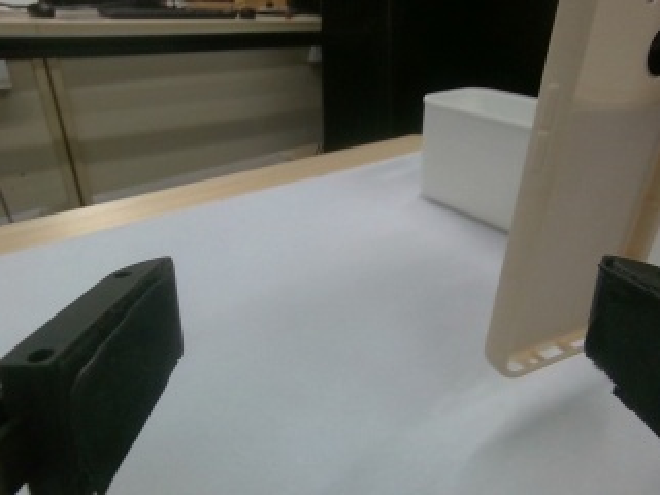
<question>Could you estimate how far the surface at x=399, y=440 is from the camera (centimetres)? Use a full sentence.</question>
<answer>The surface at x=399, y=440 sits 20 cm from the camera.</answer>
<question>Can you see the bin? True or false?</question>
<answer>True.</answer>
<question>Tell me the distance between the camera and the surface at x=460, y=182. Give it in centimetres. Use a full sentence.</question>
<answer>In this image, the depth of the surface at x=460, y=182 is roughly 39 cm.</answer>
